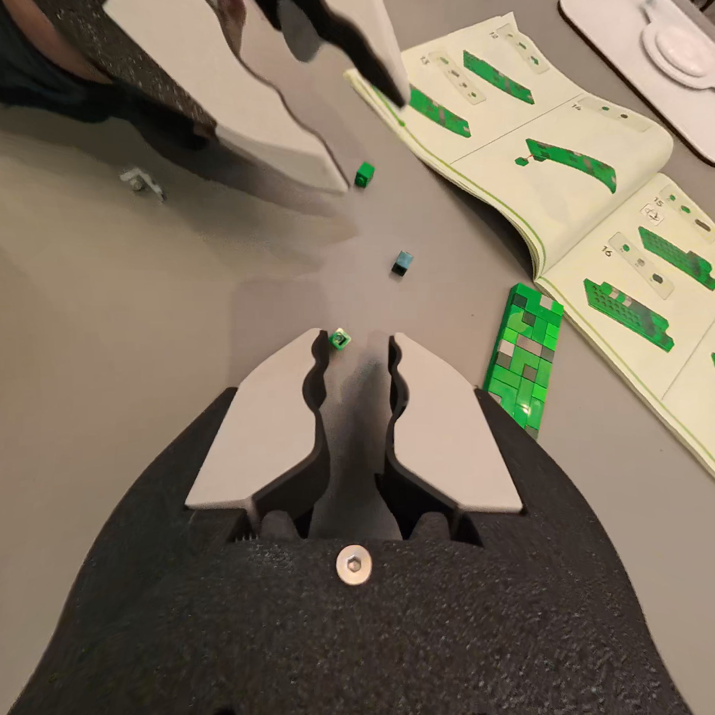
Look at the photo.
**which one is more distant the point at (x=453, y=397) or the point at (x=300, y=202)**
The point at (x=300, y=202)

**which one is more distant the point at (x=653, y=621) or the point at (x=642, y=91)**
The point at (x=642, y=91)

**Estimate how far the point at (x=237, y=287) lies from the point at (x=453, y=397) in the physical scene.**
About 11.9 centimetres

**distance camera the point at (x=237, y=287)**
About 15.2 centimetres

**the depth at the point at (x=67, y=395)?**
About 12.5 centimetres

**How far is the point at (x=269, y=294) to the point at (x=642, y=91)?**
About 38.3 centimetres

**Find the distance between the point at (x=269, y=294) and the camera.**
About 15.5 centimetres

